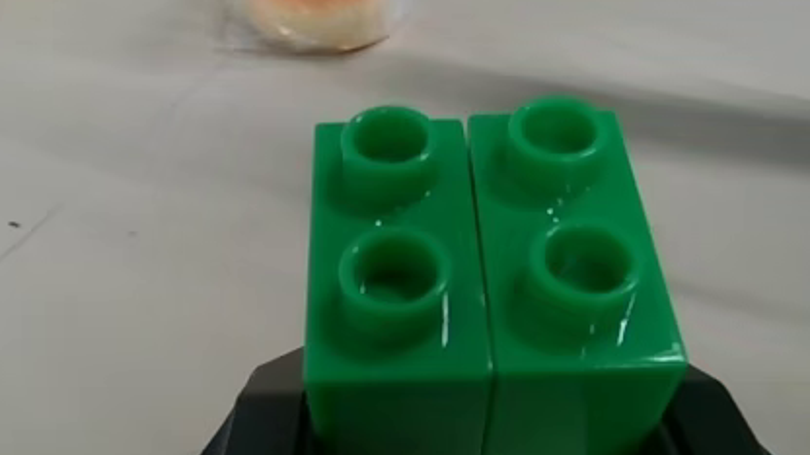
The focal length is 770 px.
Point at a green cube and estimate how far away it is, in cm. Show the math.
Location: (396, 352)
Edges: (308, 294), (483, 294)
Size in pixels = 483 − 308 = 175 px
Actual size ≈ 1.7 cm
Distance = focal length × actual size / size in pixels = 770 × 1.7 / 175 = 7.5 cm
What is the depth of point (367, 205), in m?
0.080
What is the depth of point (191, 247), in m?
0.265
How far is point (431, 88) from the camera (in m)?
0.387
